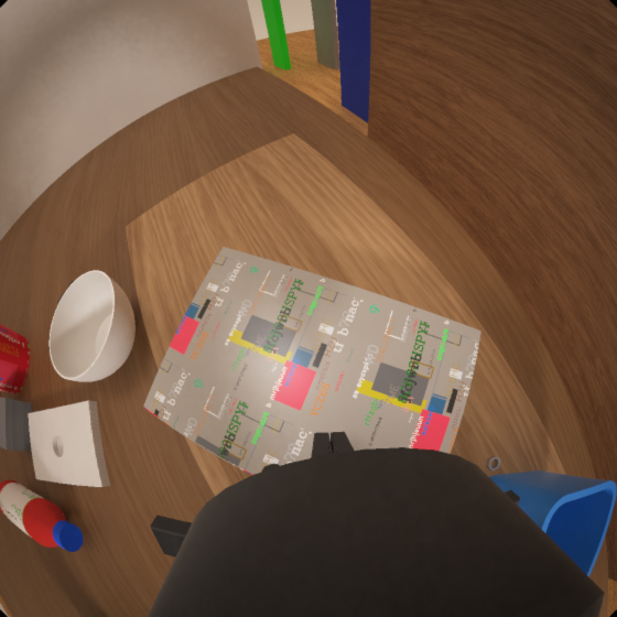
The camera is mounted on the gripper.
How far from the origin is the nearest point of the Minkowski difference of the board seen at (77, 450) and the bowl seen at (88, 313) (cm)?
2.3
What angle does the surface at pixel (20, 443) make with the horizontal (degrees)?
90
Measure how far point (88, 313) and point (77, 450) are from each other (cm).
13.1
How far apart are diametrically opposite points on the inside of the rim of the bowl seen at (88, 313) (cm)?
8.9
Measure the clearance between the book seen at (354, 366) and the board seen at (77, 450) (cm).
8.4
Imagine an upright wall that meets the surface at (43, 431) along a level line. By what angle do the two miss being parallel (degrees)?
90
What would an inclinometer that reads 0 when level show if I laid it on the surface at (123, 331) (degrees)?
79
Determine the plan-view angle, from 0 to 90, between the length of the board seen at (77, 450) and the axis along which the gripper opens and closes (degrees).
15
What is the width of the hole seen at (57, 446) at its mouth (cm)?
2.3
